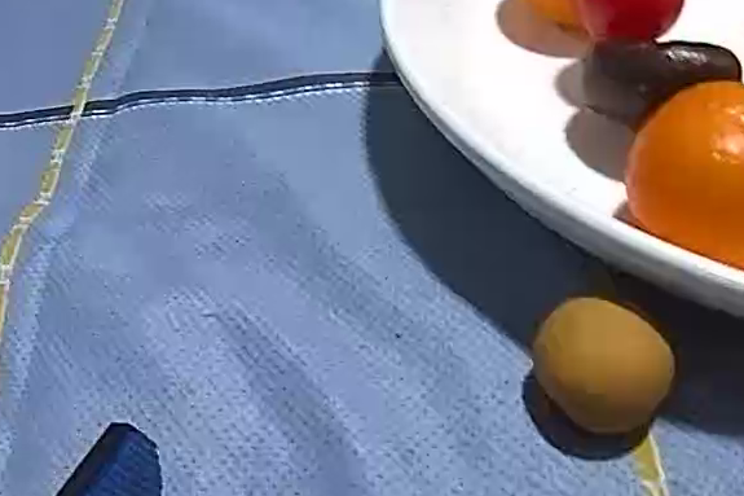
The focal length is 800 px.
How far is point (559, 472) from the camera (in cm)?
15.6
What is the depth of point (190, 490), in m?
0.153
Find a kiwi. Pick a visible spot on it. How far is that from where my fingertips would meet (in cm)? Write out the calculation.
Where the fingertips would meet: at (456, 426), depth ≈ 13.1 cm
Kiwi: at (603, 364), depth ≈ 15.1 cm
Forward = object depth − fingertip depth = 15.1 − 13.1 = 2.0 cm
Right of the fingertips ≈ 2.8 cm
Down from the fingertips ≈ -0.7 cm
Distance = √(forward² + right² + down²) = √(2.0² + 2.8² + (-0.7)²) = 3.5 cm
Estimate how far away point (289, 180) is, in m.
0.223
